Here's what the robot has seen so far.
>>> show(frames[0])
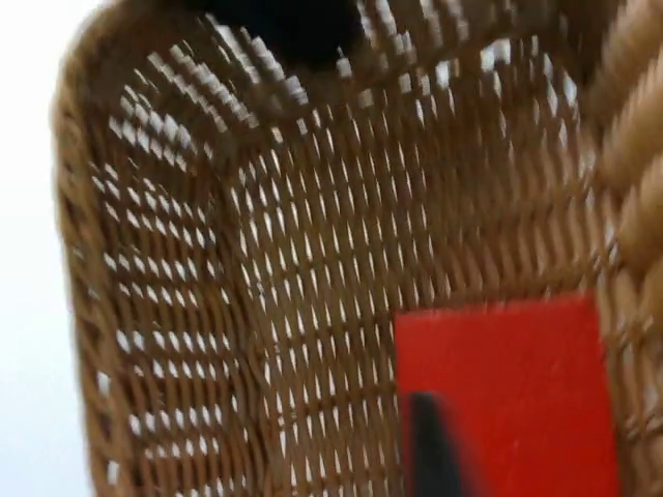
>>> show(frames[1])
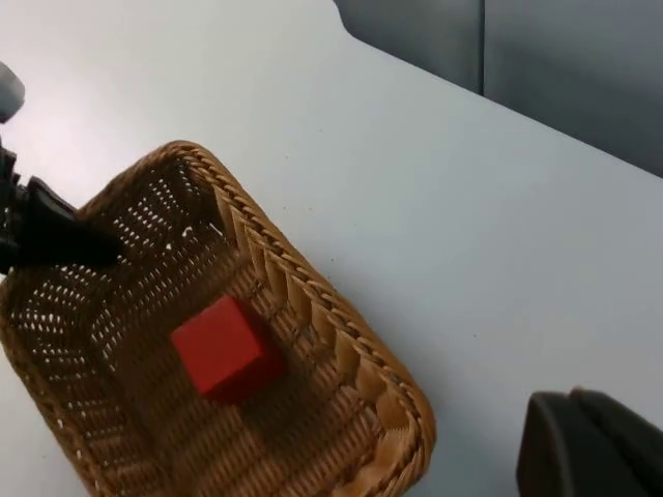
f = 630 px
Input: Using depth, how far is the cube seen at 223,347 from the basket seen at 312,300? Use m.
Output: Approx. 0.072 m
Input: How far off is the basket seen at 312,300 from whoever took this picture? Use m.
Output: Approx. 0.403 m
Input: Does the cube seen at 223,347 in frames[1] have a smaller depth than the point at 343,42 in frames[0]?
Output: Nope
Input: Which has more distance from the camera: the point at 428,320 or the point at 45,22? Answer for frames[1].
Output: The point at 45,22
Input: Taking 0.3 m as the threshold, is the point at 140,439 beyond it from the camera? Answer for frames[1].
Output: Yep
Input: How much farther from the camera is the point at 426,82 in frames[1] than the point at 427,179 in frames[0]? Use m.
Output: 0.297 m
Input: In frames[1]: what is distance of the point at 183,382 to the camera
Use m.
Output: Approx. 0.484 m
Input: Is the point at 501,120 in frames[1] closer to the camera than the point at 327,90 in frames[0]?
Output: Nope
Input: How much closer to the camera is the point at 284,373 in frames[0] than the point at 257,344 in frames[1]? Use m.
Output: 0.142 m
